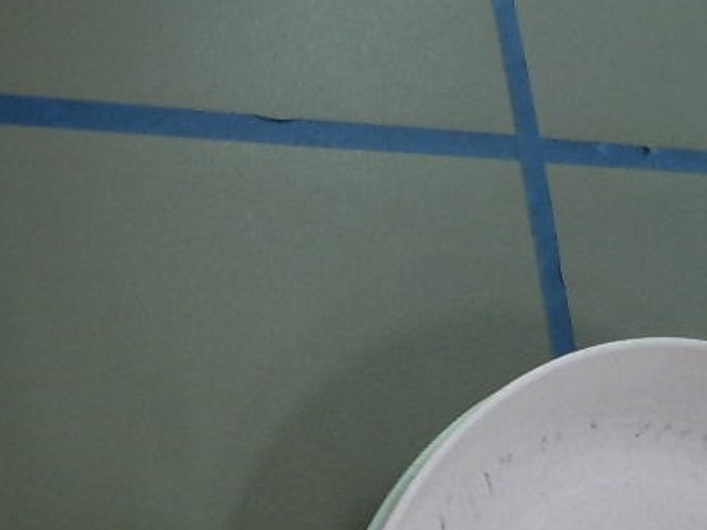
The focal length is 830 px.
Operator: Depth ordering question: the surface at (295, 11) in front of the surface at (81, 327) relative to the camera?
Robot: No.
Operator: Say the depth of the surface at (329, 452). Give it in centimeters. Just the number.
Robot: 24.4
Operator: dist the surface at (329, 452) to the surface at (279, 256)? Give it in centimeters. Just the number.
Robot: 6.3
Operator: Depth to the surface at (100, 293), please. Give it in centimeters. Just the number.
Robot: 23.5
